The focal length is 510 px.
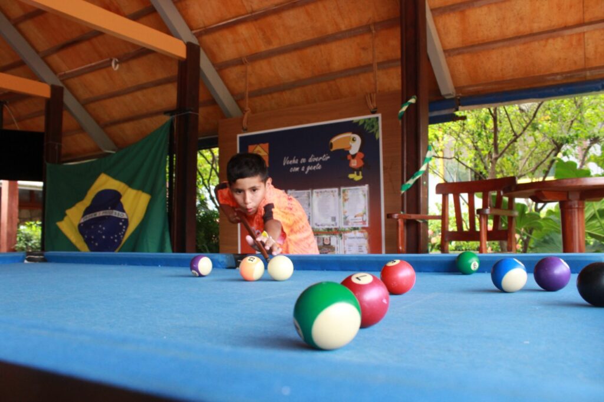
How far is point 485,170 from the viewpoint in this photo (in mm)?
7078

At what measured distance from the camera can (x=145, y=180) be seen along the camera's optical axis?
5.23 meters

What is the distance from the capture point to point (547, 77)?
432cm

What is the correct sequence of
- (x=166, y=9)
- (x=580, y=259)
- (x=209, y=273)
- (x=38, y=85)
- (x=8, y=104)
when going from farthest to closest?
(x=8, y=104), (x=38, y=85), (x=166, y=9), (x=209, y=273), (x=580, y=259)

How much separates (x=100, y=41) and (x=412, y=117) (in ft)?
12.4

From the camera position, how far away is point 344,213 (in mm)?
5047

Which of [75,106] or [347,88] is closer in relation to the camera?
[347,88]

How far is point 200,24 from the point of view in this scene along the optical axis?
5.27 metres

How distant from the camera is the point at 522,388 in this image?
441mm

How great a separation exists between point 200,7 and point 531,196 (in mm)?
3684

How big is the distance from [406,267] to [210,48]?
4.67 meters

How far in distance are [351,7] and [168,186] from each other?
8.26 ft

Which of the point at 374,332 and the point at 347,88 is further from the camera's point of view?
the point at 347,88

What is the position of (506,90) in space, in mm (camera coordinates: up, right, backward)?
(978, 1812, -4500)

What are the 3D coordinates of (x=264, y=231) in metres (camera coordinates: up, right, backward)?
(-0.20, -0.24, -3.23)

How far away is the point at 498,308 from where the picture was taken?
1.04m

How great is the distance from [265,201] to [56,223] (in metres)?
3.54

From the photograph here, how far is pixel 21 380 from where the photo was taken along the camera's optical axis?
62cm

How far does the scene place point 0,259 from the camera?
2967mm

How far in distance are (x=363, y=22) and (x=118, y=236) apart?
10.9ft

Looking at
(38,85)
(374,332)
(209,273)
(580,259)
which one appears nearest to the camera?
(374,332)

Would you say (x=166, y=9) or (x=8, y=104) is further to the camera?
(x=8, y=104)

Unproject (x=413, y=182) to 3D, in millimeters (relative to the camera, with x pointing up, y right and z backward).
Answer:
(148, 888, -4047)
